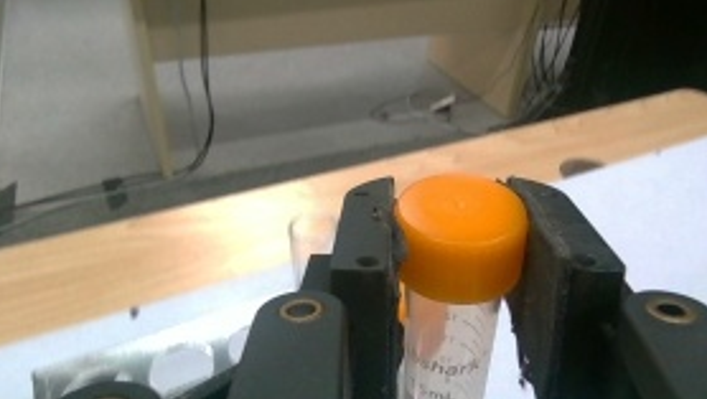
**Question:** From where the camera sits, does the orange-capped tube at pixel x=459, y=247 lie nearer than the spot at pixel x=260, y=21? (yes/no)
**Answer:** yes

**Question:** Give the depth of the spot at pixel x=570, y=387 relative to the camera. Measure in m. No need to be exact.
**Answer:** roughly 0.08 m

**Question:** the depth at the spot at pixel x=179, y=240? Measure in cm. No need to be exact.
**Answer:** roughly 36 cm

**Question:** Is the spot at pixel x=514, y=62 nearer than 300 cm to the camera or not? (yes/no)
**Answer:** yes

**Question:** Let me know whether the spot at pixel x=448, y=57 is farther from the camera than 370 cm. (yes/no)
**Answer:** no

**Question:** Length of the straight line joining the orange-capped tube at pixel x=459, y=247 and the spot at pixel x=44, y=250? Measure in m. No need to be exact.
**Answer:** roughly 0.33 m

